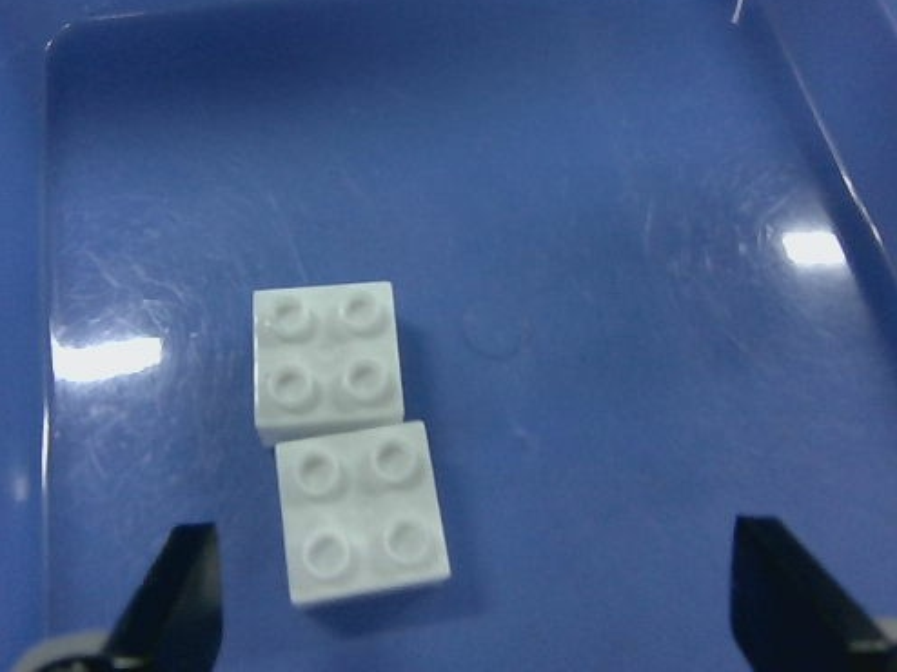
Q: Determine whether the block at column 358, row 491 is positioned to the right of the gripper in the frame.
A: No.
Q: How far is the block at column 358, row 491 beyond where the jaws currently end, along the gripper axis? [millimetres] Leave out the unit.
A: 16
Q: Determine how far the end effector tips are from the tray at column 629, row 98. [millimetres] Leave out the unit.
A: 141
